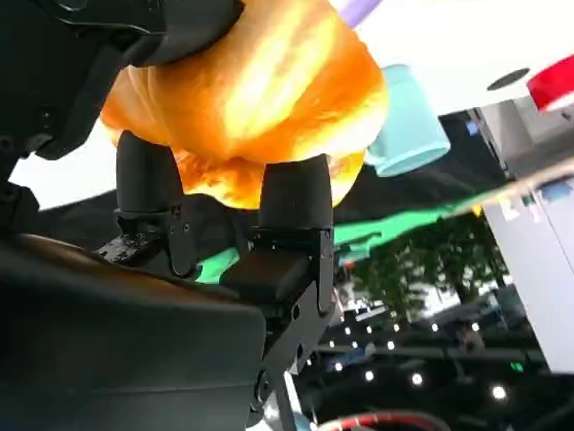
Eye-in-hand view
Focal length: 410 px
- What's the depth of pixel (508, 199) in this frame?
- 223 centimeters.
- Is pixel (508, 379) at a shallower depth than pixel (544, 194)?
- No.
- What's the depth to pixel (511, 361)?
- 433 centimeters.
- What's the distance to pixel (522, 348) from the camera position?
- 421 centimeters.
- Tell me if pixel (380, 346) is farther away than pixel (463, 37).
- Yes.
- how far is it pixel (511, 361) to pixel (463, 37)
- 481 centimeters.
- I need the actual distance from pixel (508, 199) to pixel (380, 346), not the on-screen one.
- 305 centimeters.
